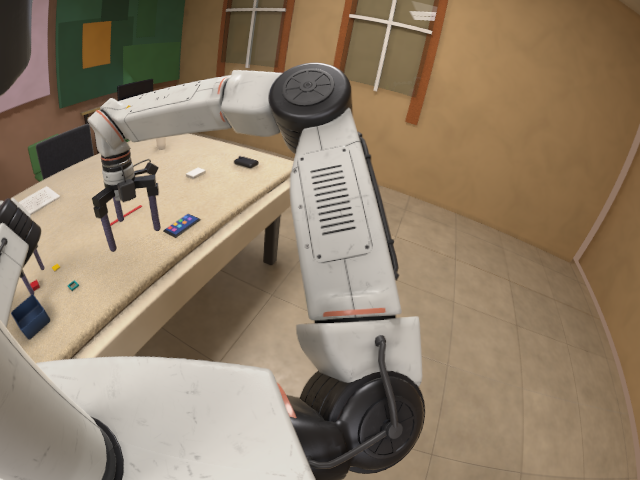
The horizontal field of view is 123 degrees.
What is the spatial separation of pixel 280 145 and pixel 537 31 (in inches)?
134.57

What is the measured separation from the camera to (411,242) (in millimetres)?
2633

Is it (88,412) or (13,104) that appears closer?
(88,412)

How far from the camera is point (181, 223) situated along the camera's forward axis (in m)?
1.078

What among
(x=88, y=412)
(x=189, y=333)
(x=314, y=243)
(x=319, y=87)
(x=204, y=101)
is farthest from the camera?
(x=189, y=333)

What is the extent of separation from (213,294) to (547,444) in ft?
7.705

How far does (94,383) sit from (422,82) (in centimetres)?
334.1

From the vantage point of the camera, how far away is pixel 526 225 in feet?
9.799

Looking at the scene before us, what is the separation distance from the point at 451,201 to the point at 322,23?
2565 mm

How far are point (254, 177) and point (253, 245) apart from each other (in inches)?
32.98

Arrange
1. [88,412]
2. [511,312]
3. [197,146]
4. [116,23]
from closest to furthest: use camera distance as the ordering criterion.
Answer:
[88,412] → [197,146] → [511,312] → [116,23]

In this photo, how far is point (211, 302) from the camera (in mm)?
1731

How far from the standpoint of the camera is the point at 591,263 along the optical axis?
2677 millimetres

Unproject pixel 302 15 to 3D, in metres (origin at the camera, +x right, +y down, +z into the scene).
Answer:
(-0.203, -2.602, 2.758)

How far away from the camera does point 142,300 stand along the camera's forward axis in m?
0.819

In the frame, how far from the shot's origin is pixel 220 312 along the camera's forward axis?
1684mm

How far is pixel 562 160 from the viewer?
8.005 ft

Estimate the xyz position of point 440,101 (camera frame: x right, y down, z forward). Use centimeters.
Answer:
(128.3, -147.4, 275.0)

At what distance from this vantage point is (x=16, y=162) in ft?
6.425

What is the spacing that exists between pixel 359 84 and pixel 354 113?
1.150 ft

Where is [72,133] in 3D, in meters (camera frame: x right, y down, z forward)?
(-1.787, -0.769, 1.523)

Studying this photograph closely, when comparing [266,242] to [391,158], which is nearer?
[266,242]

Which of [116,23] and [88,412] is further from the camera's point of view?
[116,23]
